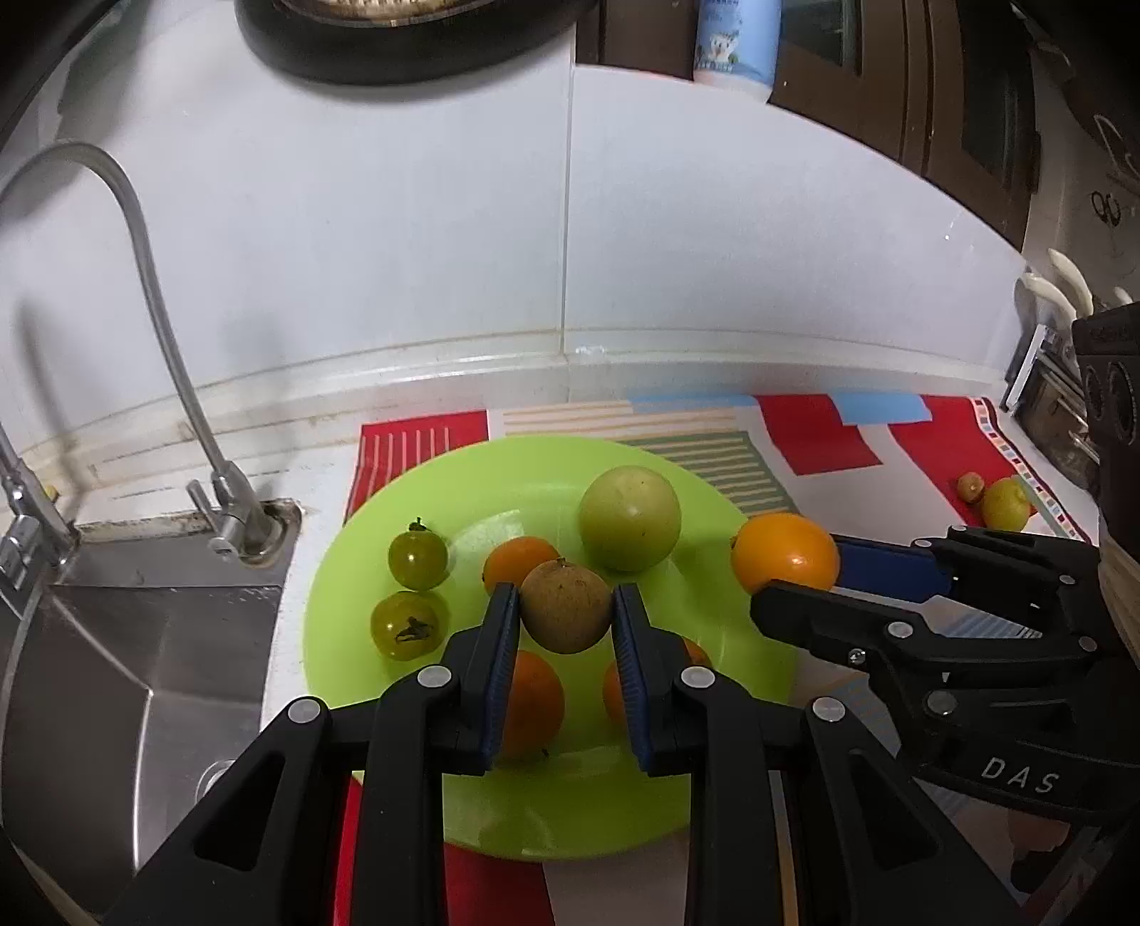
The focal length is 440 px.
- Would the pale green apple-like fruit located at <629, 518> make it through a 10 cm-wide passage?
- Yes
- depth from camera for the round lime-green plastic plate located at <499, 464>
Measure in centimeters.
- 25.1 cm
